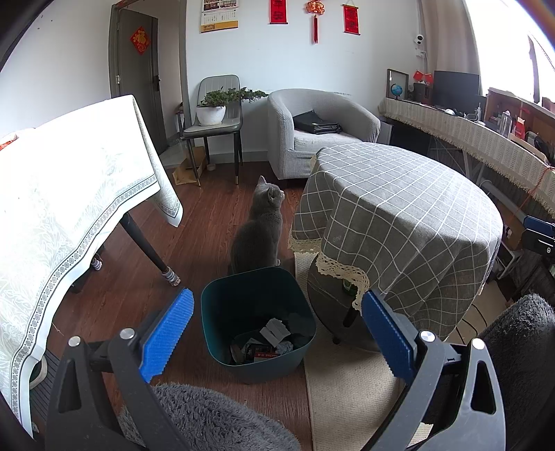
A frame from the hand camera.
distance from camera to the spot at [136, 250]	96 centimetres
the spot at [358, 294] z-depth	34 centimetres
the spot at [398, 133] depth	145 centimetres
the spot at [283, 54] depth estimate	131 centimetres
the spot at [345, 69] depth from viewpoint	137 centimetres
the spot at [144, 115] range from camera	193 centimetres
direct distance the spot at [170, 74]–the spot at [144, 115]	66 centimetres
